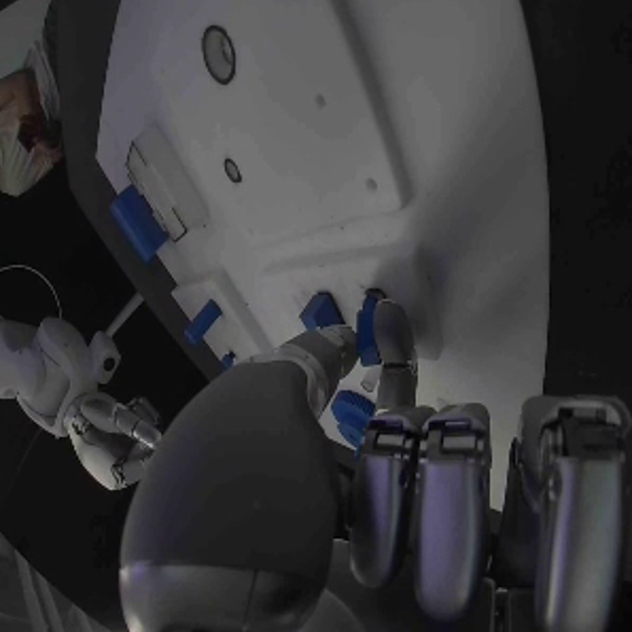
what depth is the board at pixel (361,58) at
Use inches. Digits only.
3.3
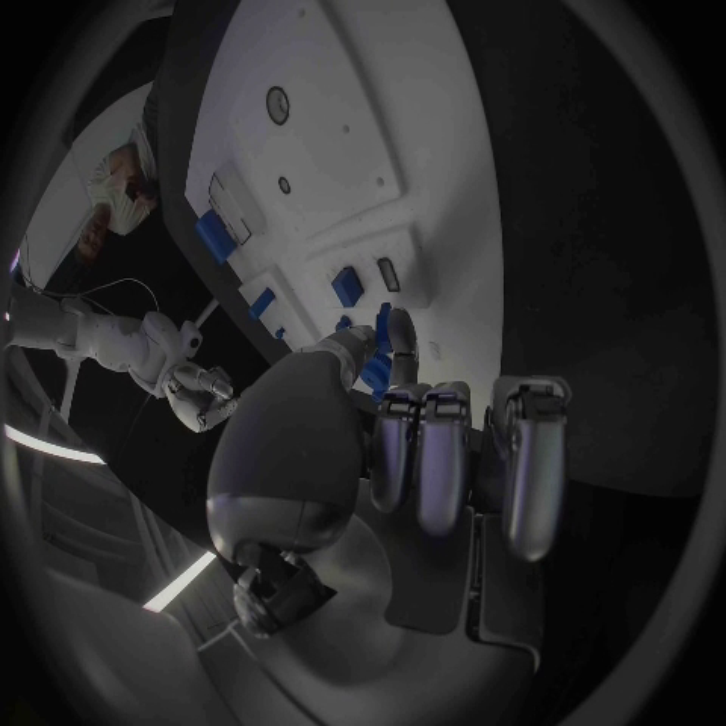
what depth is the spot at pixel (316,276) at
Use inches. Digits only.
7.5
